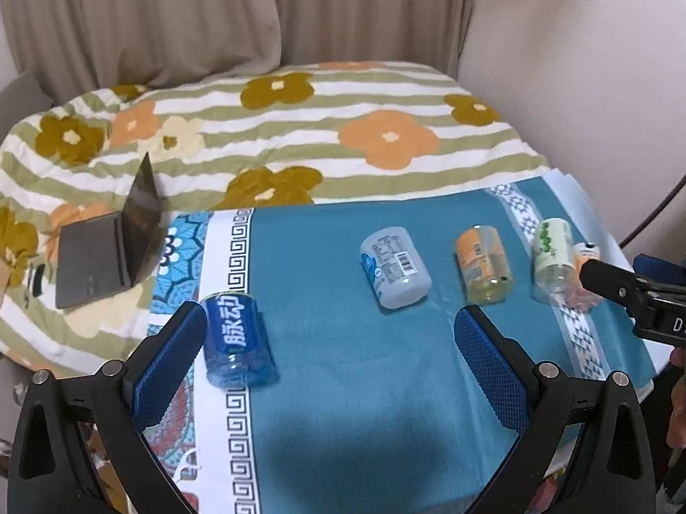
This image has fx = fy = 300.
From the camera's view, which of the two is not the rightmost: the blue cup at pixel <236, 337> or the orange cup at pixel <482, 270>? the blue cup
If the pale grey-blue cup at pixel <394, 266> were mistakenly moved to exactly where the half-open laptop is, would it shift to the right or left? left
Would it be wrong to deny that the blue cup at pixel <236, 337> is to the left of the half-open laptop, from the camera's perspective? no
With x growing to the right, is centre_x minus the green-and-white cup at pixel <551, 253>'s x greater than zero? no
